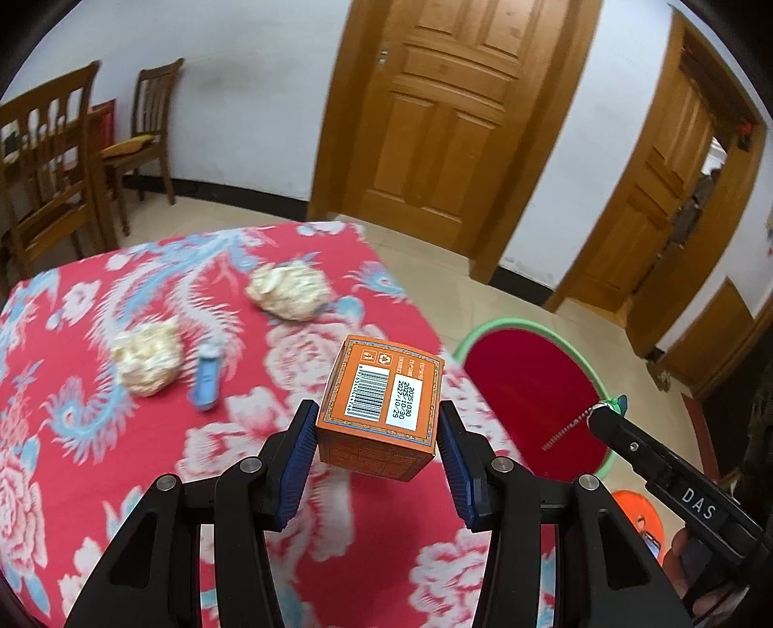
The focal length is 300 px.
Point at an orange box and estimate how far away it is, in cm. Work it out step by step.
Location: (377, 421)
Opposite edges: (324, 395), (436, 421)
Apparent size = sqrt((436 - 324)^2 + (421 - 395)^2) = 115 px
Actual size ≈ 4.3 cm
Distance = focal length * actual size / apparent size = 300 * 4.3 / 115 = 11.2 cm
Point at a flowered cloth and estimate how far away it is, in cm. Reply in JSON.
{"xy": [377, 557], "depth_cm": 14.9}
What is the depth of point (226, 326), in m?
0.25
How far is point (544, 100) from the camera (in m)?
0.86
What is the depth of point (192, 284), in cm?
26.9
